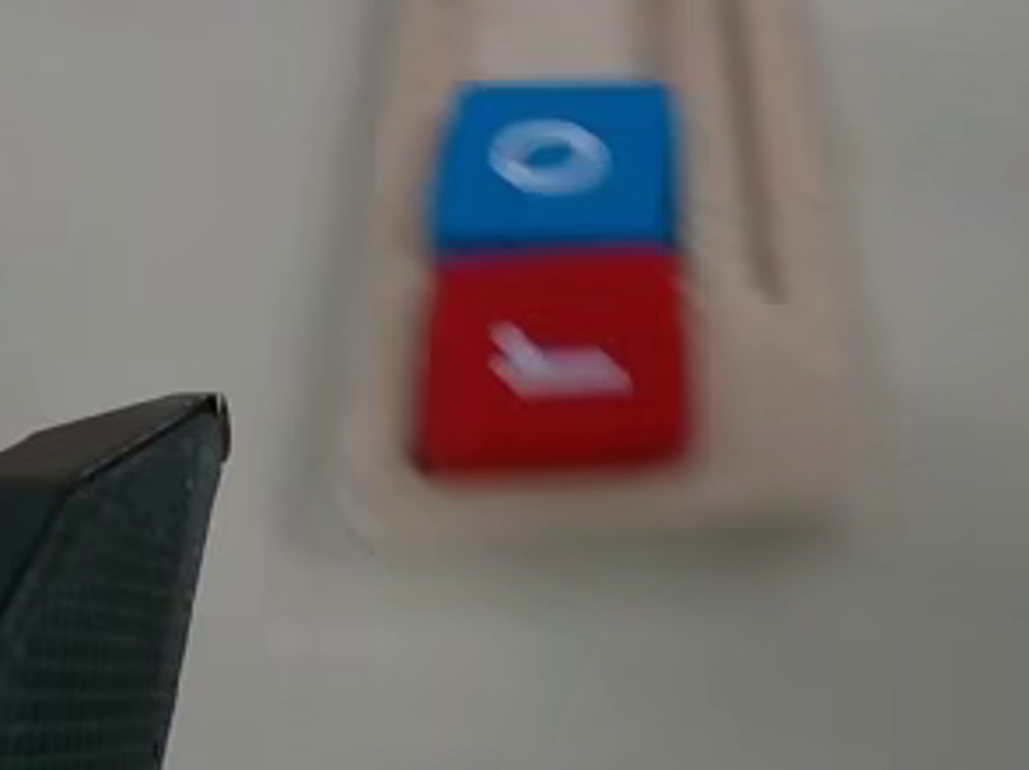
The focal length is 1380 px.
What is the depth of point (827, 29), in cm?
21.3
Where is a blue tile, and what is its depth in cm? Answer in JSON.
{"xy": [547, 166], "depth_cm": 18.3}
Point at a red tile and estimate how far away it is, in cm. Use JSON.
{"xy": [554, 344], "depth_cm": 16.4}
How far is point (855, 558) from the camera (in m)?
0.151
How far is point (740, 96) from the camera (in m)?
0.208
